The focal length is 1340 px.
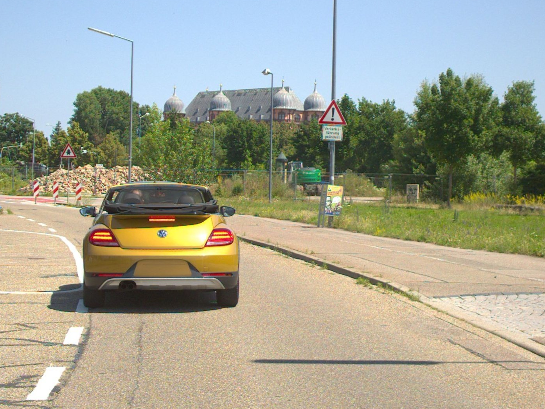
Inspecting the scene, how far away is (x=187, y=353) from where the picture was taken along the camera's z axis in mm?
11732

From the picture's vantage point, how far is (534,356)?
463 inches

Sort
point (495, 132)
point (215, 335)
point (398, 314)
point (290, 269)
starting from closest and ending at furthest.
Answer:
point (215, 335) < point (398, 314) < point (290, 269) < point (495, 132)

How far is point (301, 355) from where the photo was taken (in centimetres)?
1163

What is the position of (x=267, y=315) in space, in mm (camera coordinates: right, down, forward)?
(-62, 1196, 14608)

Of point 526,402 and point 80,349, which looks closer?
point 526,402

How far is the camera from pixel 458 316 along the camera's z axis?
15.1m

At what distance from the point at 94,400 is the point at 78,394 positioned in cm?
31

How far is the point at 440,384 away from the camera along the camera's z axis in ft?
33.4

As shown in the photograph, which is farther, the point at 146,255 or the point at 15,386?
the point at 146,255

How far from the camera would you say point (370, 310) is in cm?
1568

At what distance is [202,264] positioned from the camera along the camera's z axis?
1424 cm

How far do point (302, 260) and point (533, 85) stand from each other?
55510 mm

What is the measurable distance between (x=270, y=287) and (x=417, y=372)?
7.94 meters

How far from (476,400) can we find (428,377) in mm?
1119

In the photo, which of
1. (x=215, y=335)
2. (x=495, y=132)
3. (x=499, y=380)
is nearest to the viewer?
(x=499, y=380)

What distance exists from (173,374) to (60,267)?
476 inches

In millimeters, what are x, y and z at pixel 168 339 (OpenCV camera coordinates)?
(-993, 1275, 12736)

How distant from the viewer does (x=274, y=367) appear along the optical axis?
1091 centimetres

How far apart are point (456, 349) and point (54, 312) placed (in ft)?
16.8

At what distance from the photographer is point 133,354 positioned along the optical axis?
11730mm

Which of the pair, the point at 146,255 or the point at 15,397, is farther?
the point at 146,255

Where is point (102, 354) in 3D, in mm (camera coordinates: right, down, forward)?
(-1488, 1303, 11708)
